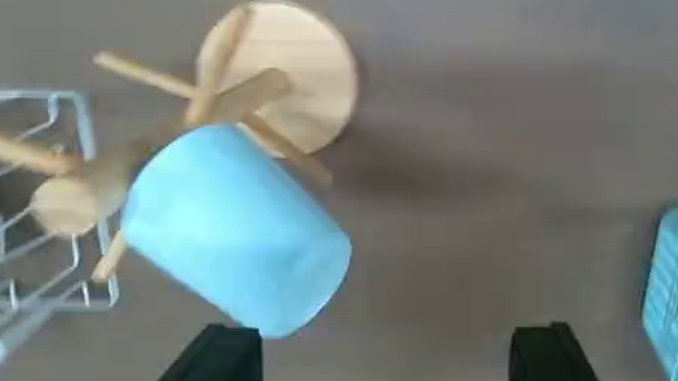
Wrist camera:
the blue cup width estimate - 0.068 m
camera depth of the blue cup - 0.252 m
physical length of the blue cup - 0.100 m
